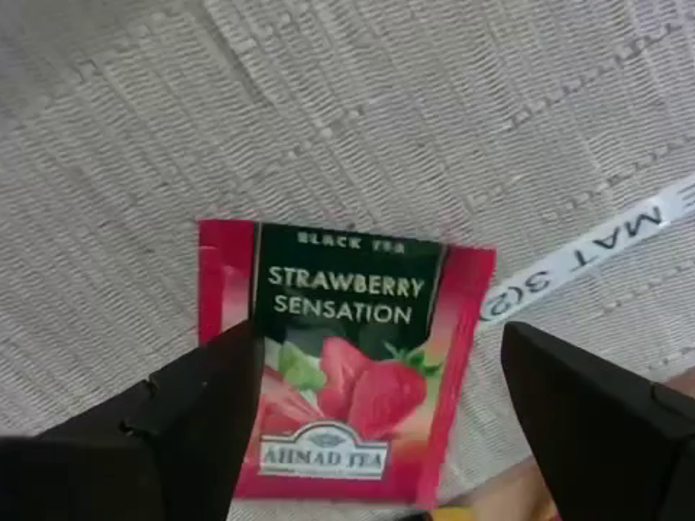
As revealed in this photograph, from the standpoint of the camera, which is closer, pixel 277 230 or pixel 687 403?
pixel 687 403

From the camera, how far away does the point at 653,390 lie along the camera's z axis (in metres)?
0.072

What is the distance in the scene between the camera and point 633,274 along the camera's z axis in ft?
0.386

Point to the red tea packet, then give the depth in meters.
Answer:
(345, 361), 0.118 meters

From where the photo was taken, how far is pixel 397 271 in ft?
0.366

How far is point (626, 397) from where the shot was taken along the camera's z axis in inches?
2.74

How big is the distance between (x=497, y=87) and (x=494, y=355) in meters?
0.066

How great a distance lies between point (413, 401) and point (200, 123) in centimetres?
8.6

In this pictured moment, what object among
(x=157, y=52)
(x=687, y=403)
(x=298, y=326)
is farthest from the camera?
(x=298, y=326)

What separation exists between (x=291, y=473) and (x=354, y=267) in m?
0.063

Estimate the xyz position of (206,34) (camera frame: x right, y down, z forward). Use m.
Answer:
(-0.028, -0.045, 0.093)

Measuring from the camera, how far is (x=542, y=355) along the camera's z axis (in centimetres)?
8.8

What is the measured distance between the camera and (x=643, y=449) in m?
0.063

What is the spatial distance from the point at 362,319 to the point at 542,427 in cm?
4.6

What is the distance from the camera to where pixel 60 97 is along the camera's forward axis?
0.095m

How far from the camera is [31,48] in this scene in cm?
9.1

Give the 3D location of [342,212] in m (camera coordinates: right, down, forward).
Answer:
(-0.001, -0.011, 0.107)
